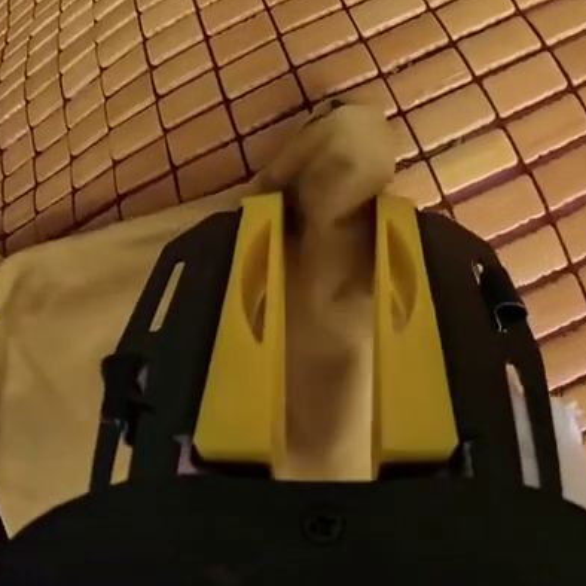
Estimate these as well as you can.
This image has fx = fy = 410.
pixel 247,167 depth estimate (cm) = 19.5
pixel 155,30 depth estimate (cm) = 21.6
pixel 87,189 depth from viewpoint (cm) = 23.2
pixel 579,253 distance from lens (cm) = 14.6
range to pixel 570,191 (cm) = 14.6
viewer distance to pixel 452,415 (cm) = 6.7
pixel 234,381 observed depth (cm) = 7.5
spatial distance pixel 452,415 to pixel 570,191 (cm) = 13.3
